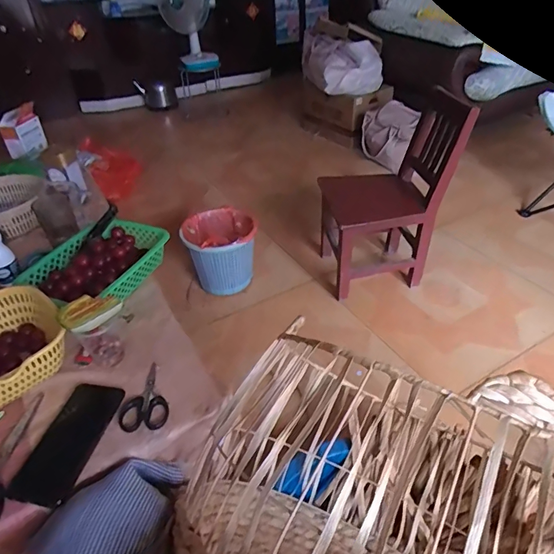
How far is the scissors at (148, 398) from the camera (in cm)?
61.0
